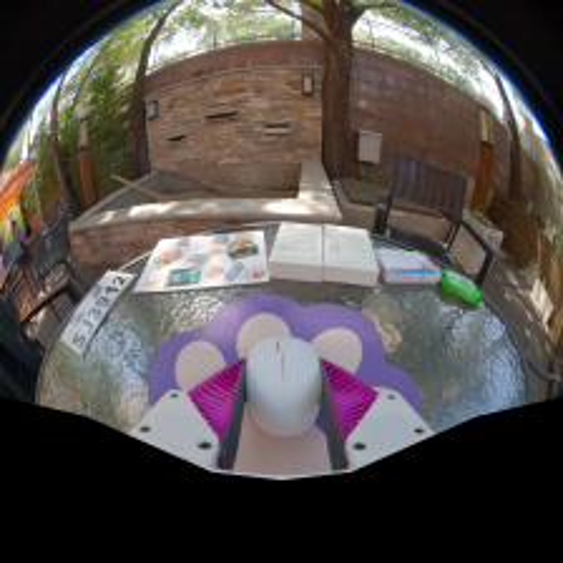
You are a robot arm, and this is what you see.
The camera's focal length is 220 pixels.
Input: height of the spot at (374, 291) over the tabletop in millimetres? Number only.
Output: 0
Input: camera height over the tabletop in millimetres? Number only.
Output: 193
